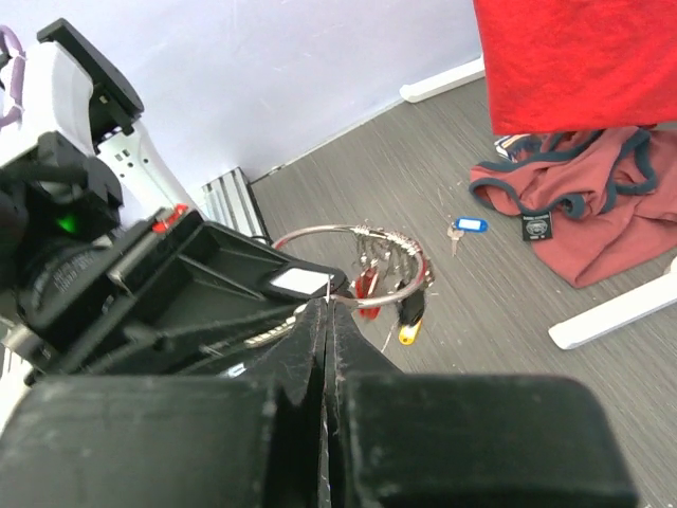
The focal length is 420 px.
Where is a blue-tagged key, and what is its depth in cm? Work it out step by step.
Position in the image: (471, 224)
Edge pixels: (454, 222), (486, 226)
Span in pixels = sqrt((486 - 454)**2 + (226 - 222)**2) = 32 px
Physical span ~ 4.9 cm
Depth = focal length * physical span / span in pixels = 420 * 4.9 / 32 = 64.3 cm
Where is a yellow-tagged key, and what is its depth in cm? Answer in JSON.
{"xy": [405, 336], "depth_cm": 58.5}
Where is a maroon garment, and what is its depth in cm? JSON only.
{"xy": [619, 180], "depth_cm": 54.8}
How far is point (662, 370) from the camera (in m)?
0.473
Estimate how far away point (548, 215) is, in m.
0.580
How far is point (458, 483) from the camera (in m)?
0.030
